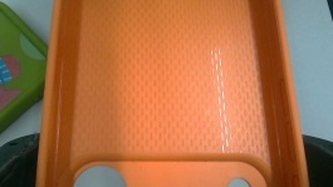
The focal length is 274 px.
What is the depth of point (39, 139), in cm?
7.7
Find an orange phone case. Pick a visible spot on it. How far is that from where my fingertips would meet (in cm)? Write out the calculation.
Where the fingertips would meet: at (166, 146), depth ≈ 11.4 cm
Orange phone case: at (166, 90), depth ≈ 9.7 cm
Ahead = object depth - fingertip depth = 9.7 - 11.4 = -1.7 cm
Right of the fingertips ≈ -0.1 cm
Down from the fingertips ≈ -2.1 cm
Straight-line distance = sqrt(ahead^2 + right^2 + down^2) = sqrt((-1.7)^2 + (-0.1)^2 + (-2.1)^2) = 2.7 cm
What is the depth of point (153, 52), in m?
0.100
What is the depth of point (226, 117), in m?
0.094
